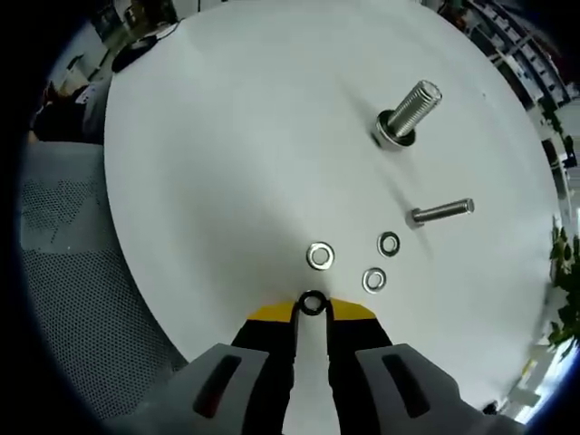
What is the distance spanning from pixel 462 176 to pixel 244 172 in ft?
0.70

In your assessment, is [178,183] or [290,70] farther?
[290,70]

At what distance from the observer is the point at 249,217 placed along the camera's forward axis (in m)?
0.13

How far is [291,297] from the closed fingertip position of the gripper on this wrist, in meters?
0.02

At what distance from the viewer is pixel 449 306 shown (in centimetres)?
13.2

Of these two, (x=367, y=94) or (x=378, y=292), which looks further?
(x=367, y=94)

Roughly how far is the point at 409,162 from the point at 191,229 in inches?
7.18

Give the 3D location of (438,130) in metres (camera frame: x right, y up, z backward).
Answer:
(0.143, 0.092, -0.154)

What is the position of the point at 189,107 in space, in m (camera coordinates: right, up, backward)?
(-0.107, 0.101, -0.134)

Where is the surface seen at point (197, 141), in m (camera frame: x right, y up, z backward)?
(-0.088, 0.061, -0.130)

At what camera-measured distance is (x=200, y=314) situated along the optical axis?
0.373ft

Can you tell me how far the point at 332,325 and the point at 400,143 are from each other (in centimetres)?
13.3

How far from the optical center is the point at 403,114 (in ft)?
0.35

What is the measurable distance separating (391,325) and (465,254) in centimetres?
10.5

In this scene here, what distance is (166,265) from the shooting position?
11.5 centimetres

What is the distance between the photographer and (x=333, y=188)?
134mm

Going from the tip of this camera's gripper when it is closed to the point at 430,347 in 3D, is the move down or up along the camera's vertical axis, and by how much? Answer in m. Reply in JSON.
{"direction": "down", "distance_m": 0.075}

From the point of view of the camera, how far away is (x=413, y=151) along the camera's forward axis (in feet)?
0.48

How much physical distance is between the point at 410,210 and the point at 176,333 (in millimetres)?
217

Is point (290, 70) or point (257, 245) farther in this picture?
point (290, 70)

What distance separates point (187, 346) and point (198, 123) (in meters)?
0.19

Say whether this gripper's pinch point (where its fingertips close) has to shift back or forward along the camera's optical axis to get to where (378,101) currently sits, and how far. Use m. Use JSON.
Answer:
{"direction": "forward", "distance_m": 0.023}

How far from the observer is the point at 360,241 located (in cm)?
13.1

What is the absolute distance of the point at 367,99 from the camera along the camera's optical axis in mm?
149

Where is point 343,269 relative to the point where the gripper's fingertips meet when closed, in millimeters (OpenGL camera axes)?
(16, 18, 0)
